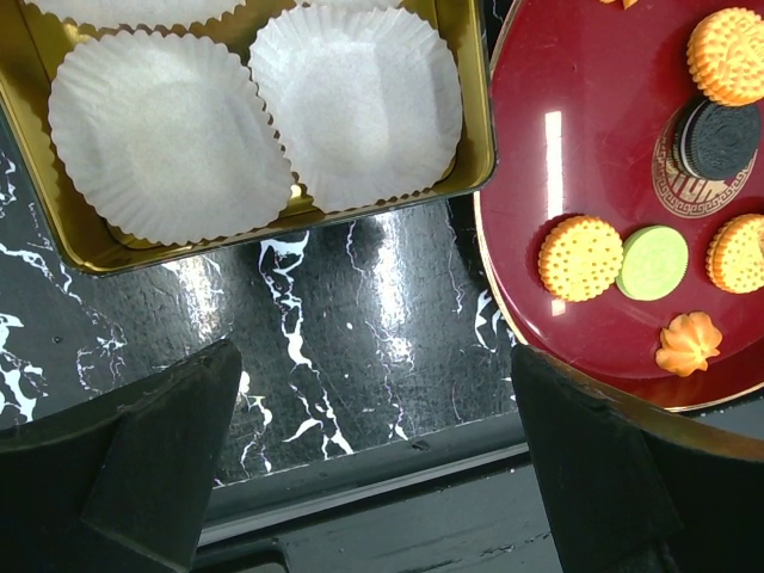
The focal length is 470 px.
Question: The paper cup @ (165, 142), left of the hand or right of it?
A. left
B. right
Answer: A.

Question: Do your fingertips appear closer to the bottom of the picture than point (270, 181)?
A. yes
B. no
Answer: A.

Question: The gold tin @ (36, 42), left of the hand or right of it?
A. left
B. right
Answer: A.

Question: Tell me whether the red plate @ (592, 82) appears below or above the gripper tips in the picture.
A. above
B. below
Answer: A.

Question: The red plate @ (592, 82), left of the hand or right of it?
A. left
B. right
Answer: B.

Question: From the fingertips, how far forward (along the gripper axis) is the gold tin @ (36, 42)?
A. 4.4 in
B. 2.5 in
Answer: A.

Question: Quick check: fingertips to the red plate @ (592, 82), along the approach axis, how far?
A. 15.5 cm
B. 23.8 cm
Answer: A.

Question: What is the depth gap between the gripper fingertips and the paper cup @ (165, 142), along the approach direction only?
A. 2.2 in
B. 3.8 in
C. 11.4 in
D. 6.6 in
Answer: B.

